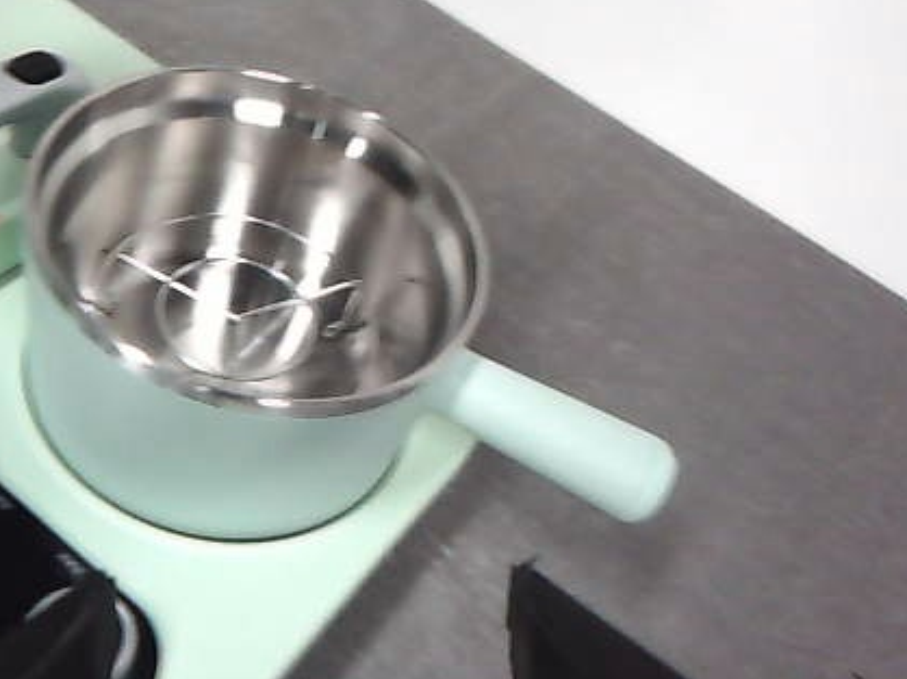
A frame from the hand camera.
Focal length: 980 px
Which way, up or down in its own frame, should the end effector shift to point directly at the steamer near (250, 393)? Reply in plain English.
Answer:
Shift down.
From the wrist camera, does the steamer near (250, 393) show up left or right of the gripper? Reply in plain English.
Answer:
From what I can see, left.
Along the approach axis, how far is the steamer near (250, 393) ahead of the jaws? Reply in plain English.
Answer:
15.7 cm.
